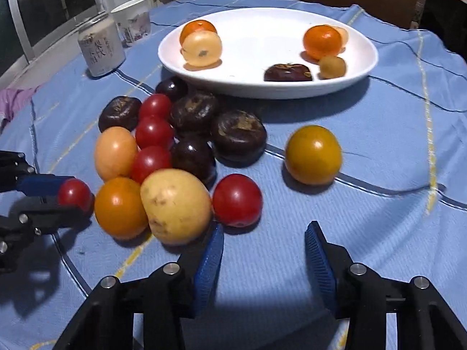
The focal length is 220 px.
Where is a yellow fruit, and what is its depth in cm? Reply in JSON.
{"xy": [313, 160], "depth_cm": 12.6}
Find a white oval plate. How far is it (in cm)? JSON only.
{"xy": [259, 38], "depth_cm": 27.2}
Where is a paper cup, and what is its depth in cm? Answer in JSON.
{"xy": [131, 17], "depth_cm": 25.5}
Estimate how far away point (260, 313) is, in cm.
9.9
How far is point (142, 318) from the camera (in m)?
0.093
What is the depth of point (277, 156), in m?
0.162
